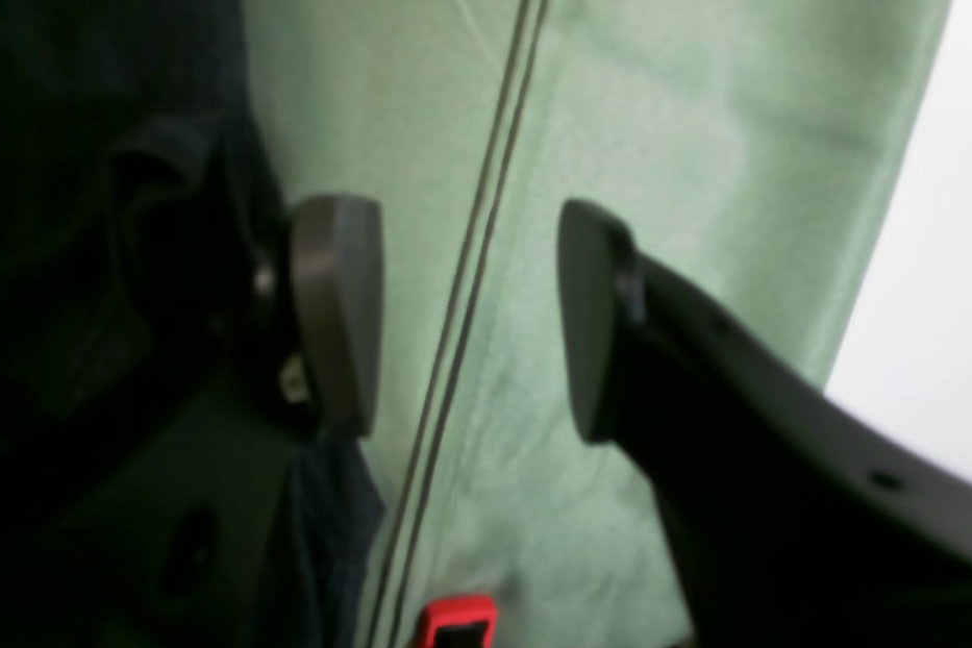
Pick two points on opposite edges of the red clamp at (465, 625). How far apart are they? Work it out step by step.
Real span ≈ 3.0 cm
Edges: (418, 628), (495, 624)
Span in the image = √((495 − 418)² + (628 − 624)²) = 77 px
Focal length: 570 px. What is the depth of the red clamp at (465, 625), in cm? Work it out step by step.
Depth = focal length × real span / span in the image = 570 × 3.0 / 77 = 22.2 cm
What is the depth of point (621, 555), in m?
0.25
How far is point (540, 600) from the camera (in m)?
0.23
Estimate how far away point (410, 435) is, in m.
0.20
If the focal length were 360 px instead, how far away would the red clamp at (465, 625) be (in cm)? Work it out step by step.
Depth = focal length × real span / span in the image = 360 × 3.0 / 77 = 14.0 cm
